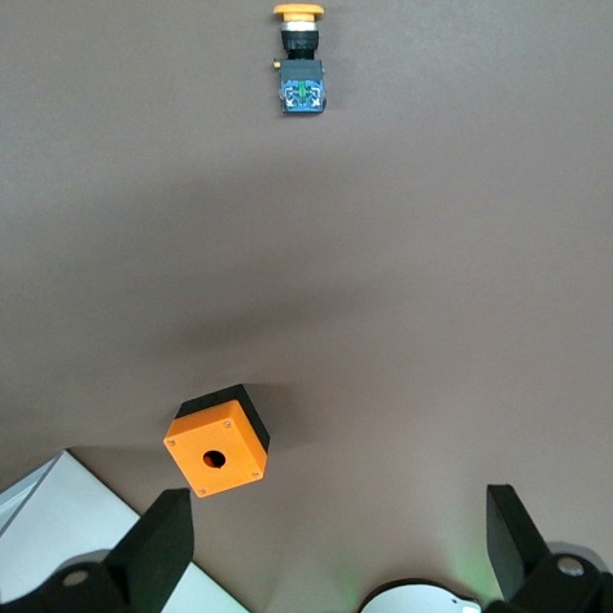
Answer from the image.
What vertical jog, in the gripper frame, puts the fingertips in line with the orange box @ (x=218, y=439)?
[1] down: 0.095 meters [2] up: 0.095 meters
[1] down: 0.095 meters

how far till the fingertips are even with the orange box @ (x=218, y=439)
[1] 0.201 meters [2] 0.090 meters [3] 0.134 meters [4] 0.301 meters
[4] 0.301 meters

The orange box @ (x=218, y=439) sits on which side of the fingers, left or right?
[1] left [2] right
[1] left

